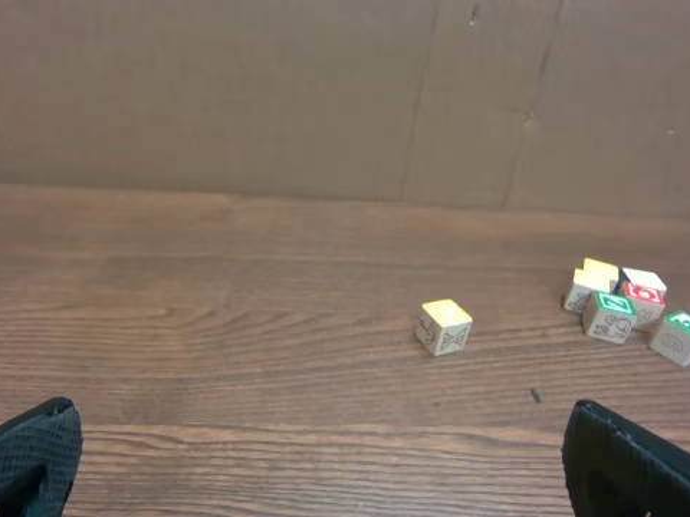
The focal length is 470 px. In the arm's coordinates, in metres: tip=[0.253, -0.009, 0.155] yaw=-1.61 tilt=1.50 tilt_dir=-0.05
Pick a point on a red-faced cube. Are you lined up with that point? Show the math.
Red-faced cube: pixel (646, 296)
Going straight down, the gripper lands: below the picture
Error right in the picture: about 0.306 m
Error up in the picture: about 0.276 m
Picture right, in the arm's axes = (cos(yaw), sin(yaw)) = (cos(-1.61), sin(-1.61)) = (-0.039, -0.999)
Picture up, in the arm's axes = (-sin(yaw), cos(yaw)) = (0.999, -0.039)
Move = error right * picture right + error up * picture up = 0.306 * (-0.039, -0.999) + 0.276 * (0.999, -0.039) = (0.264, -0.316) m
New position = tip + move = (0.253, -0.009) + (0.264, -0.316) = (0.517, -0.325) m
Length of the move = sqrt(0.264^2 + (-0.316)^2) = 0.412 m
Lined up (within 0.02 m)? 0.412 >= 0.02, so no
